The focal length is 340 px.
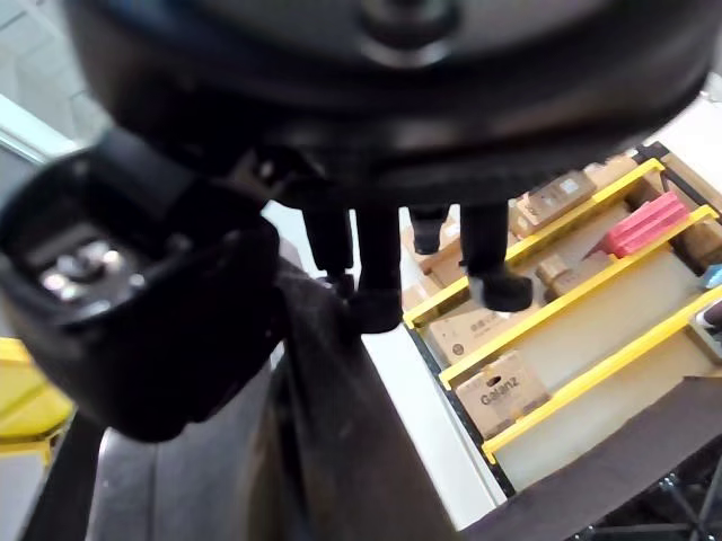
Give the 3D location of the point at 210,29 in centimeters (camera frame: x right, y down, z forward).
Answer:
(-1.9, -3.0, 4.1)

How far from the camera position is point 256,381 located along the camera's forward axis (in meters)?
0.079

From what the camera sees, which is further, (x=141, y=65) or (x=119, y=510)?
(x=119, y=510)

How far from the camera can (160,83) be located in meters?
0.046

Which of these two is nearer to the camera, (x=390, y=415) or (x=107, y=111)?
(x=107, y=111)

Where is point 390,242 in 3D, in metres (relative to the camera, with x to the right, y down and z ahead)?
(0.008, -0.013, 0.125)

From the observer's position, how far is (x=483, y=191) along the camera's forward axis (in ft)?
0.217

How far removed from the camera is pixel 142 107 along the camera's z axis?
0.161 feet

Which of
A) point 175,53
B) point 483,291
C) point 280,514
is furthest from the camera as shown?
point 483,291

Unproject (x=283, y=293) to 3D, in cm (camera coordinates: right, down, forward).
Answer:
(-2.1, 0.4, 8.6)

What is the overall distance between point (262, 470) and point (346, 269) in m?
0.084

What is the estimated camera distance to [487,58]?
43mm

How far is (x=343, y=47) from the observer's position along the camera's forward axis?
0.141 ft

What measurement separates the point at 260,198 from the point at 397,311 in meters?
0.071

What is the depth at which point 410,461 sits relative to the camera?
6.6 centimetres

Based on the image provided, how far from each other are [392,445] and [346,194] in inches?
1.96

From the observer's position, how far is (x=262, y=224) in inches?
2.78

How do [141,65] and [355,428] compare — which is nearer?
[141,65]

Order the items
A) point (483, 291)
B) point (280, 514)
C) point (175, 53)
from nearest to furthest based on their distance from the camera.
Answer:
point (175, 53), point (280, 514), point (483, 291)

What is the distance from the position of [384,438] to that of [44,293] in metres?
0.060

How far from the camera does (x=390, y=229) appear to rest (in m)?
0.124

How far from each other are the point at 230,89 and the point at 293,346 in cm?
5.2

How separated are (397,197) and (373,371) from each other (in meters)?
0.041
